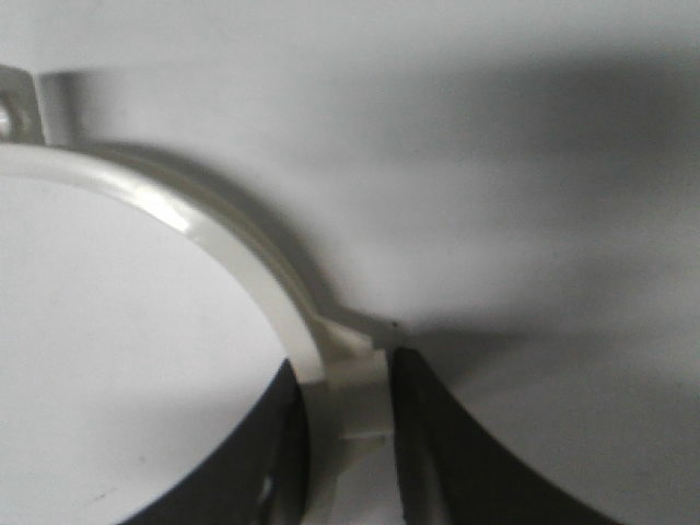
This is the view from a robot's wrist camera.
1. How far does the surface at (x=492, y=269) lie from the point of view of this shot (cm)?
12.5 cm
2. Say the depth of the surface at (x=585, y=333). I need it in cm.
12.7 cm
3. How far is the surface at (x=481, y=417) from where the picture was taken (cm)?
13.1 cm
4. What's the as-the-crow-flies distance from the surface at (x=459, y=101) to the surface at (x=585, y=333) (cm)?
6.1 cm
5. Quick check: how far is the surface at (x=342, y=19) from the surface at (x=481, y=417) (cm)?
9.8 cm
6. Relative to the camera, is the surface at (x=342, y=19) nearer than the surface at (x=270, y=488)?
no
